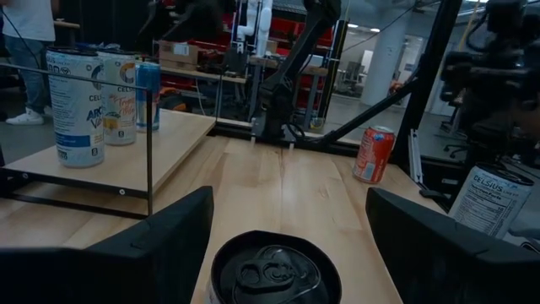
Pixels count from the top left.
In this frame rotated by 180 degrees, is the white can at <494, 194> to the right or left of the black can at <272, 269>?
left
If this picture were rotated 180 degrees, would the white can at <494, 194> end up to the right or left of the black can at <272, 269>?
left
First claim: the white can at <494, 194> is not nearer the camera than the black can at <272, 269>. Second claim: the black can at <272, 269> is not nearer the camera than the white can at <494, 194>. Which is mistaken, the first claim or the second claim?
the second claim
